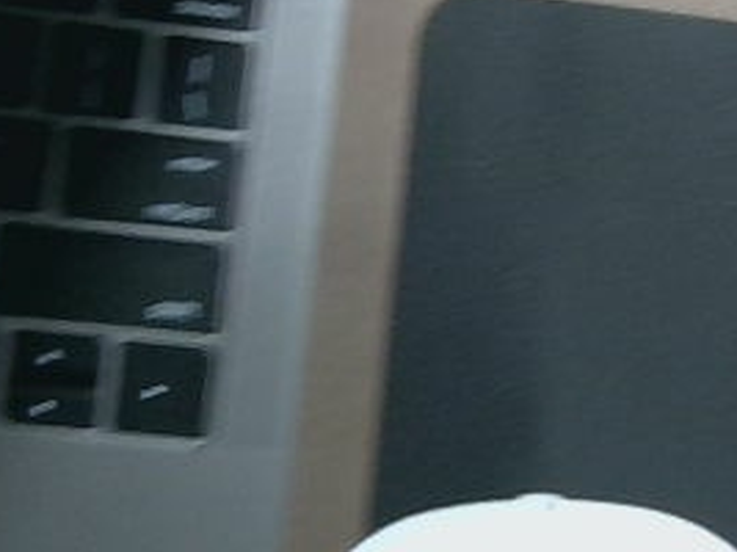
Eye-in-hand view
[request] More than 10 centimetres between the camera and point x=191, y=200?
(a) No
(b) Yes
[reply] (b) Yes
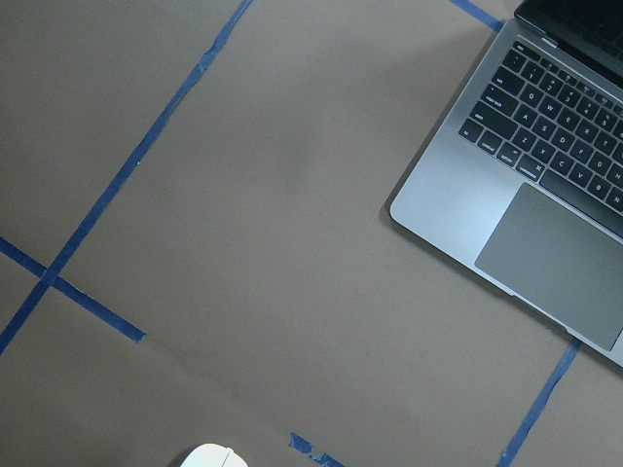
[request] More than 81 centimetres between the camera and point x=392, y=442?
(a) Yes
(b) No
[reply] (b) No
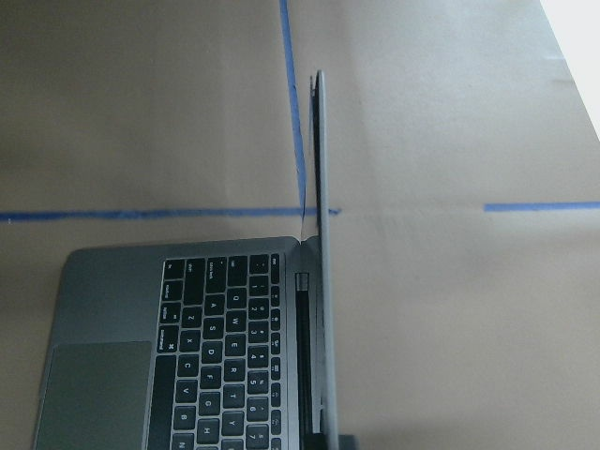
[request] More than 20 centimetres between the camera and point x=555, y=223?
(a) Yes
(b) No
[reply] (a) Yes
